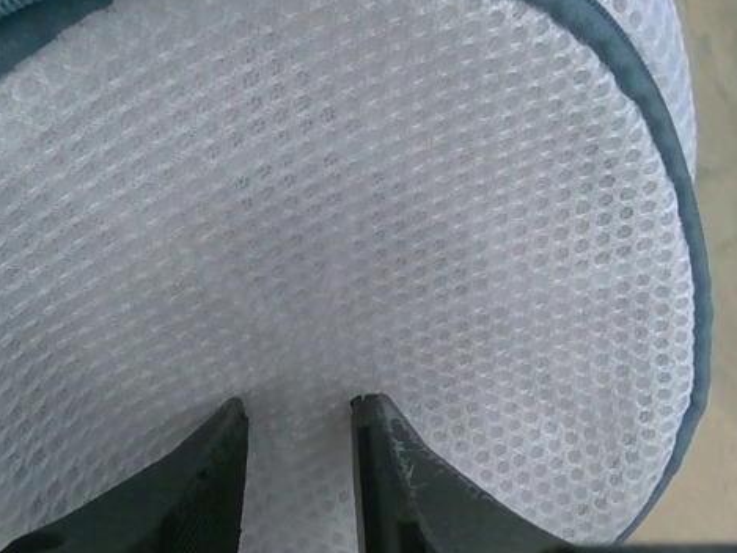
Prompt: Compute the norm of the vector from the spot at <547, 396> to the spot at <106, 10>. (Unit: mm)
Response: About 113 millimetres

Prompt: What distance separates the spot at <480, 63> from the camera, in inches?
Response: About 4.7 inches

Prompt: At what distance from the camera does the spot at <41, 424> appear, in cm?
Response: About 12.1 centimetres

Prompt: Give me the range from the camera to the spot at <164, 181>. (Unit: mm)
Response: About 115 millimetres

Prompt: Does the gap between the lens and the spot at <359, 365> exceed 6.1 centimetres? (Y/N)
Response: Y

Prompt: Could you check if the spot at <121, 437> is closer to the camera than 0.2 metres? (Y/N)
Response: Y

